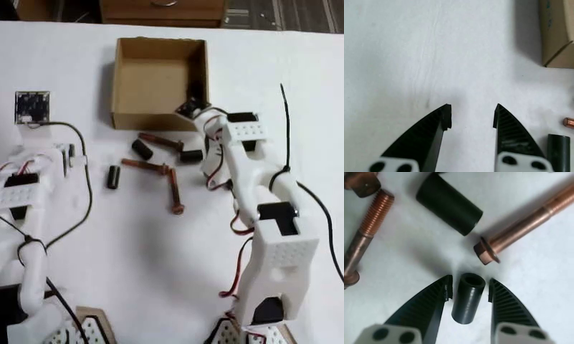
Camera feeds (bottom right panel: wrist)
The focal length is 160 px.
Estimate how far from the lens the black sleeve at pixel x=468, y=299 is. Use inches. 4.6 in
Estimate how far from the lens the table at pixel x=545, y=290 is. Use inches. 4.9 in
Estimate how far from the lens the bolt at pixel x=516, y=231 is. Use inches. 3.9 in
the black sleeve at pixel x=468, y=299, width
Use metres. 0.018 m
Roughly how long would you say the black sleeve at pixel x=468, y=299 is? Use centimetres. 4.1 cm
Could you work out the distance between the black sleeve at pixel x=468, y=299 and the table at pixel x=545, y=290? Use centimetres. 6.0 cm
